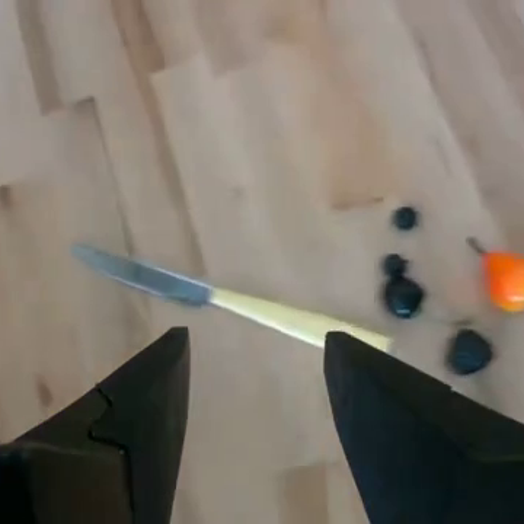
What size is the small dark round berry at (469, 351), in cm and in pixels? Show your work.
True size ≈ 2.5 cm
Endpoints: (454, 371), (482, 336)
Size in the image = √((482 − 454)² + (371 − 336)²) = 45 px
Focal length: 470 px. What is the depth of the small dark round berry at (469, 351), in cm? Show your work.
Distance from the camera = focal length × true size / size in the image = 470 × 2.5 / 45 = 26.1 cm
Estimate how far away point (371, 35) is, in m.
0.323
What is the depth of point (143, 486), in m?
0.068
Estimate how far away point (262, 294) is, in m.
0.299
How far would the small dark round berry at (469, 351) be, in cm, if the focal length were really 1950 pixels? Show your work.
Distance from the camera = focal length × true size / size in the image = 1950 × 2.5 / 45 = 108.3 cm
